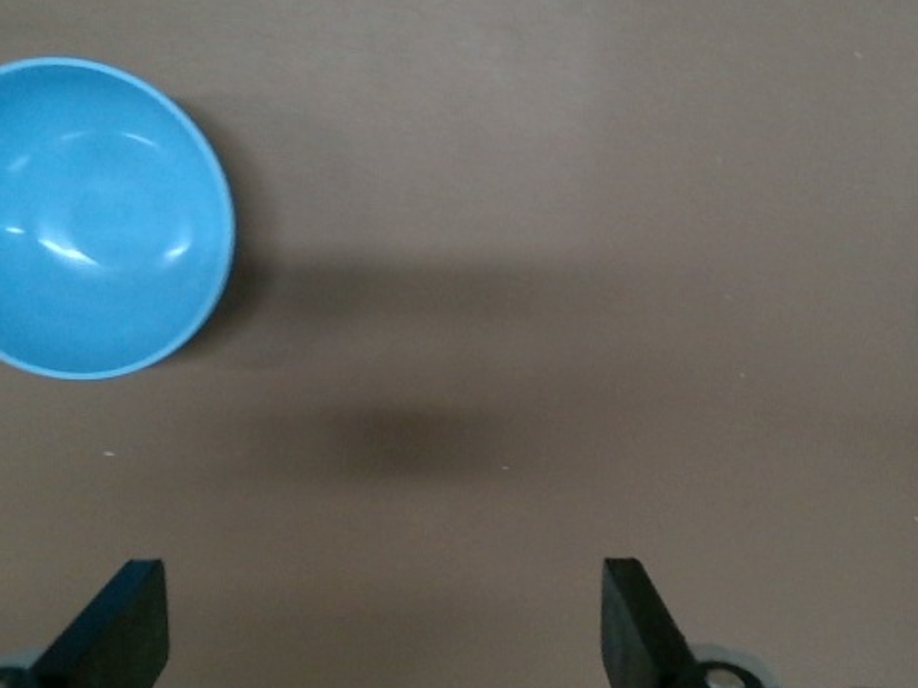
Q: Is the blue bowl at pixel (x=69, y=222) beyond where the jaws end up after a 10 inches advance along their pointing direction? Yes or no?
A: No
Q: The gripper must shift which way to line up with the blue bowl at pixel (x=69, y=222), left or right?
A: That's left.
